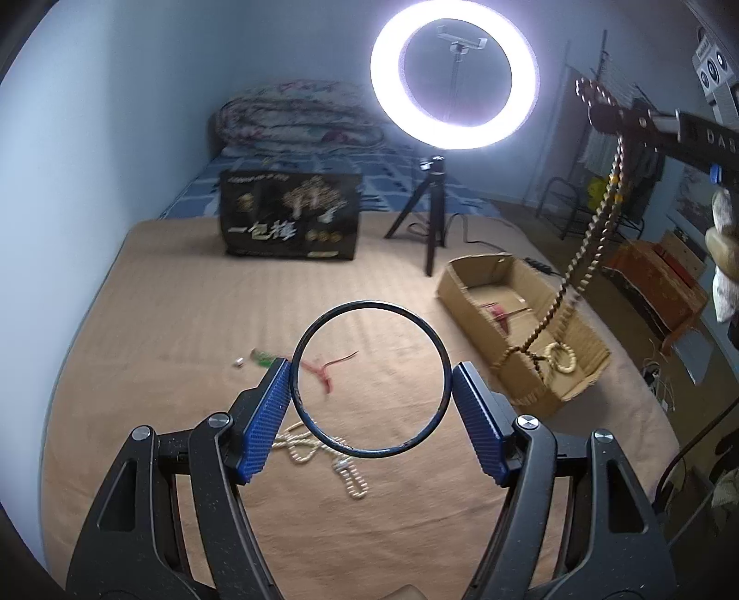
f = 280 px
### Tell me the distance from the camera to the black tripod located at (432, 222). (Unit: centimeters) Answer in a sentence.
Measured from the camera, the black tripod located at (432, 222) is 47.1 centimetres away.

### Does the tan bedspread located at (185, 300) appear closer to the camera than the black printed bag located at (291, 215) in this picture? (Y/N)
Y

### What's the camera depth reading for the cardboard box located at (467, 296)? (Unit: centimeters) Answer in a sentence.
Judging by eye, the cardboard box located at (467, 296) is 35.4 centimetres from the camera.

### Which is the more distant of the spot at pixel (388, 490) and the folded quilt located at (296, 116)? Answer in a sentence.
Seen from the camera, of the spot at pixel (388, 490) and the folded quilt located at (296, 116) the further one is the folded quilt located at (296, 116).

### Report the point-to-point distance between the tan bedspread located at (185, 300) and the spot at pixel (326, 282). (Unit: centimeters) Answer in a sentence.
The tan bedspread located at (185, 300) and the spot at pixel (326, 282) are 22.1 centimetres apart.

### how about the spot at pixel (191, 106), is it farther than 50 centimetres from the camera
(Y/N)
Y

